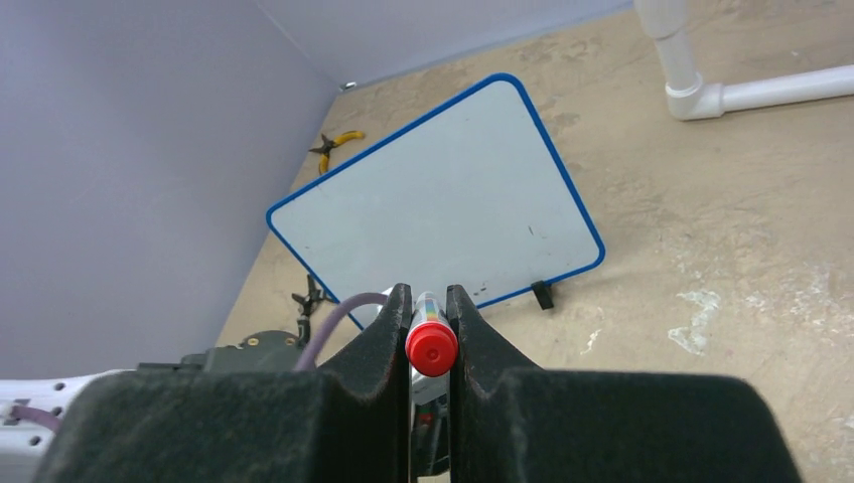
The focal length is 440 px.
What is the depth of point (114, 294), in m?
0.691
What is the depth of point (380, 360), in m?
0.087
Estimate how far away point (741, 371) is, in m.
0.341
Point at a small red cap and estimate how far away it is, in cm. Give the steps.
Pixel: (431, 341)
Edges: (432, 323), (432, 376)
Apparent size = 376 − 323 = 53 px
Real size ≈ 1.1 cm
Depth = focal length × real size / apparent size = 440 × 1.1 / 53 = 9.1 cm
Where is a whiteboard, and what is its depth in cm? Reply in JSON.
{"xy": [449, 208], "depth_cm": 41.9}
